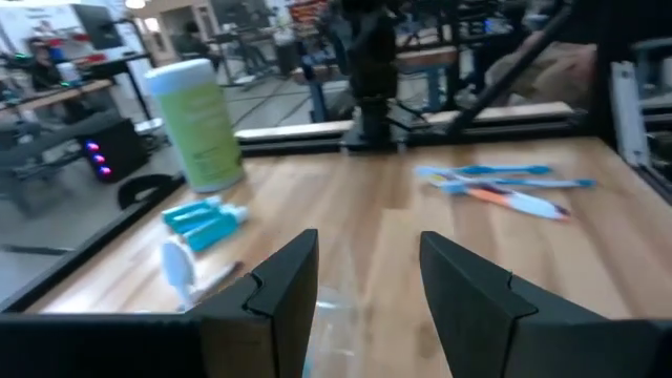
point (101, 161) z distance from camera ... 337cm.
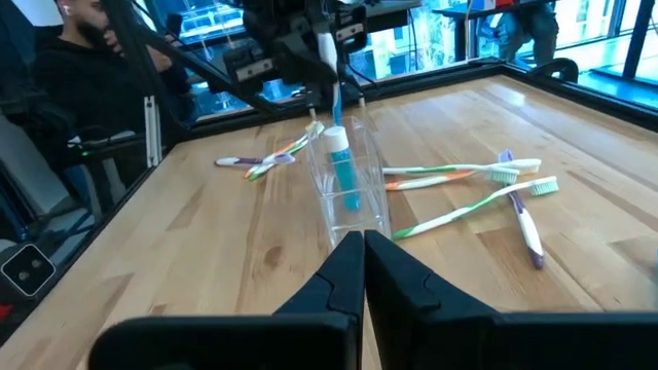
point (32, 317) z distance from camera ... 33cm.
